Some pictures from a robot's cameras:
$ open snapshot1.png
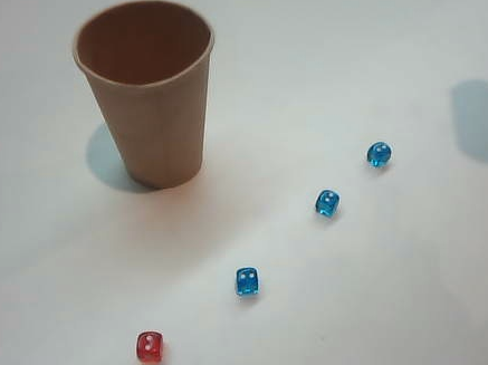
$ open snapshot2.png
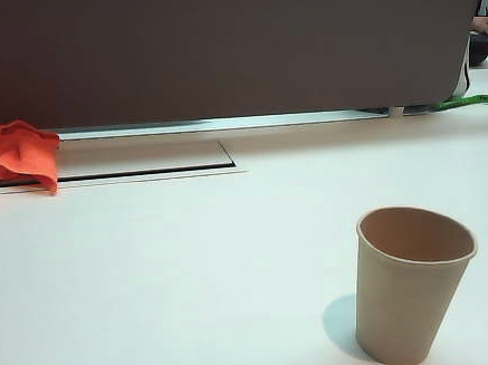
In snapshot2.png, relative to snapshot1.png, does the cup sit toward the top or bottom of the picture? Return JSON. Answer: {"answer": "bottom"}
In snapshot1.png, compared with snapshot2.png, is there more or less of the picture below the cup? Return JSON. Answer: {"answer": "more"}
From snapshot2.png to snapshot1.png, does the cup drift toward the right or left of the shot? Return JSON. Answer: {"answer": "left"}
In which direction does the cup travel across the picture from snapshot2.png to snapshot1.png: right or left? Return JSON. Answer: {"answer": "left"}
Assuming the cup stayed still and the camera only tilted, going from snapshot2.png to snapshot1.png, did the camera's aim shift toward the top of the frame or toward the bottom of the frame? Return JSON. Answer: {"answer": "toward the bottom of the frame"}
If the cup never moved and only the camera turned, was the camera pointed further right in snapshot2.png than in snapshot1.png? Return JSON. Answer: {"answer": "no"}
